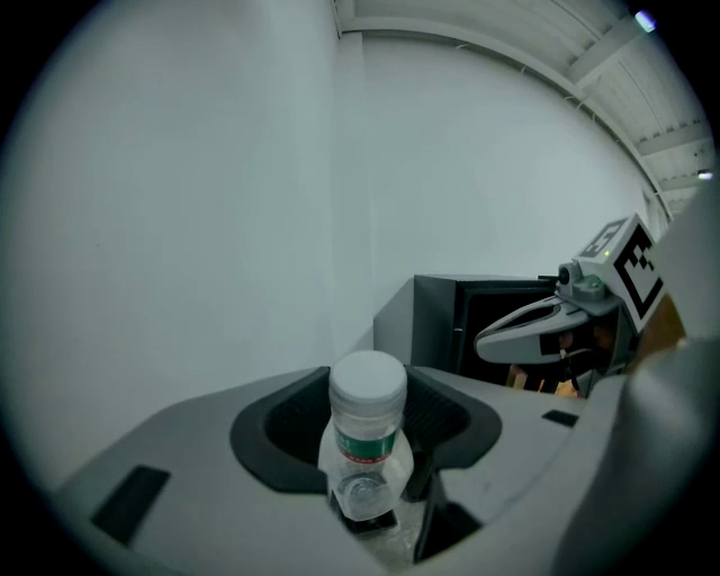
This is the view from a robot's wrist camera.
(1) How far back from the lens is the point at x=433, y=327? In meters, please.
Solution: 0.462 m
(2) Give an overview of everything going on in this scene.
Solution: A clear plastic bottle with a white cap and a green label is held at the gripper in the foreground. To the right, another gripper-like device carrying black-and-white square markers is in front of a dark, box-like cabinet. Plain white walls fill most of the background.
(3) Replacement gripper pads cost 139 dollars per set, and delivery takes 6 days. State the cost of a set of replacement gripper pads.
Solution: A set of replacement gripper pads costs 139 dollars.
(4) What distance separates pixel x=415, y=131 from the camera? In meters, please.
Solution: 0.599 m
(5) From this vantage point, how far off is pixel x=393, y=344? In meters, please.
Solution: 0.714 m
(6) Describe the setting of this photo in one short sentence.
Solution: It is an indoor space with plain white walls and a pale ceiling with exposed beams.
